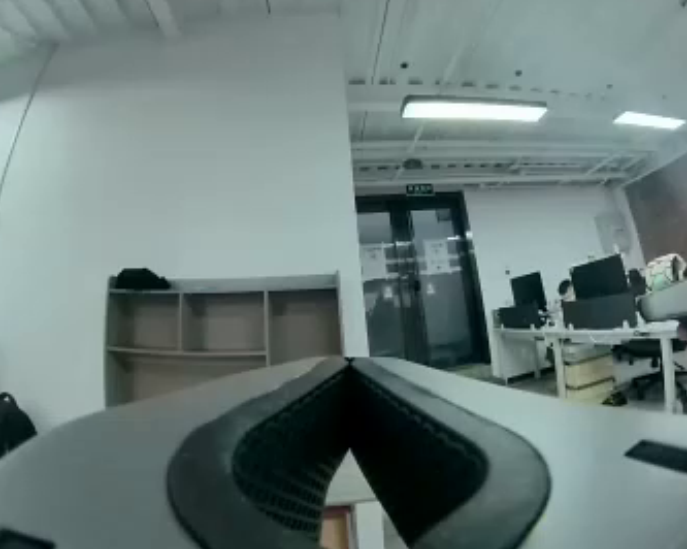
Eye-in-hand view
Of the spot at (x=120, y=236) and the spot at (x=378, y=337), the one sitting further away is the spot at (x=378, y=337).
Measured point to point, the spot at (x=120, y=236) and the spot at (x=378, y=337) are 3.22 m apart.
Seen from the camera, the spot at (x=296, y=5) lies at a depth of 1.35 m.
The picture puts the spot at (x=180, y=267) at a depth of 1.18 m.
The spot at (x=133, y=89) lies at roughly 1.26 m from the camera.
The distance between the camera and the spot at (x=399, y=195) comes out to 4.16 m.
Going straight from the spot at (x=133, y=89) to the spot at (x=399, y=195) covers 3.48 m.
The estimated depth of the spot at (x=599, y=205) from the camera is 4.14 m.
